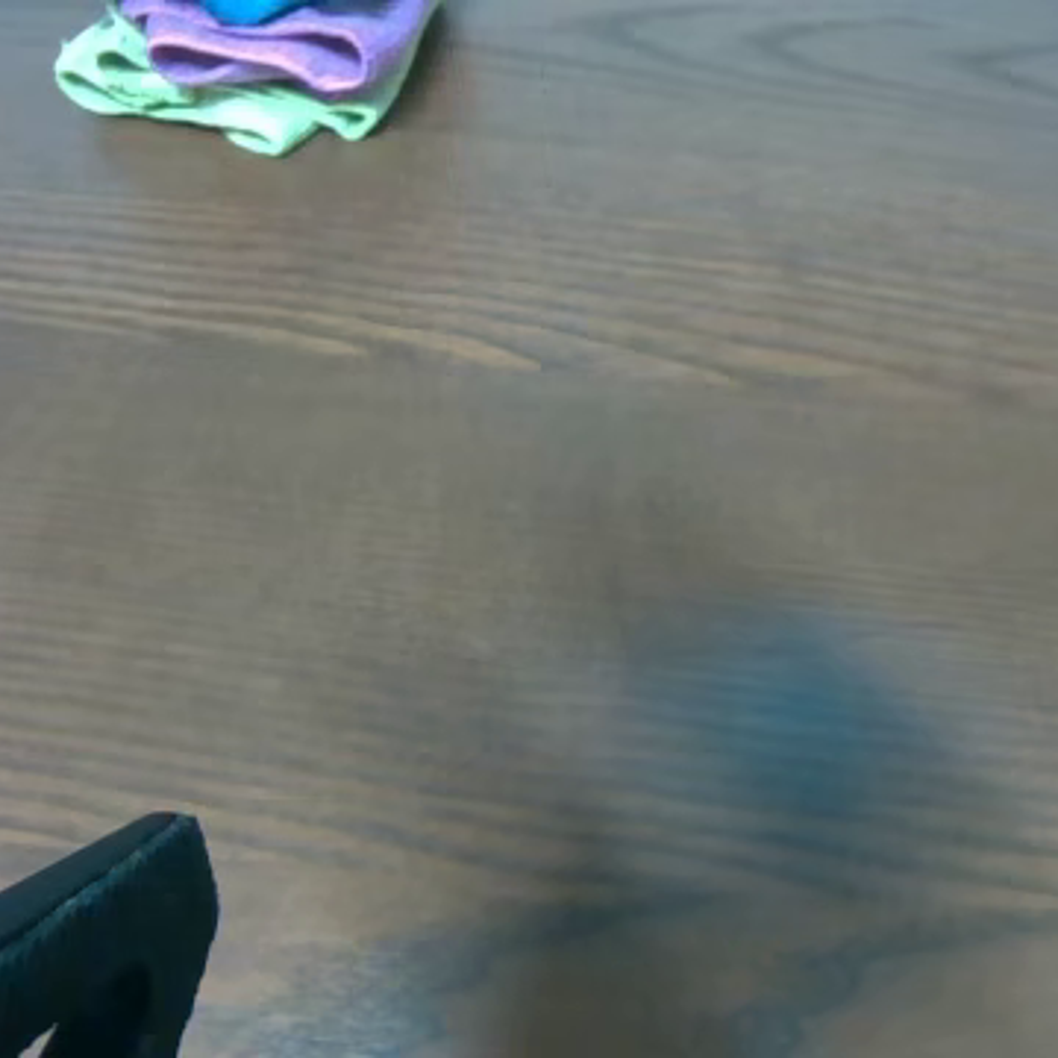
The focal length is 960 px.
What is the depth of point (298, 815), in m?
0.25
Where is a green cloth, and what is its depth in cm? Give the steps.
Location: (265, 116)
Edges: (57, 58), (381, 118)
Apparent span = sqrt((381 - 57)^2 + (118 - 58)^2) = 330 px
True span ≈ 13.8 cm
Depth = focal length * true span / apparent span = 960 * 13.8 / 330 = 40.1 cm
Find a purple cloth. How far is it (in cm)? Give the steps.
Location: (330, 48)
Edges: (148, 48), (409, 48)
Apparent span = 409 - 148 = 261 px
True span ≈ 10.3 cm
Depth = focal length * true span / apparent span = 960 * 10.3 / 261 = 37.9 cm
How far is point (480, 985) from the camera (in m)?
0.23
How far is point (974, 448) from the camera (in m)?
0.34
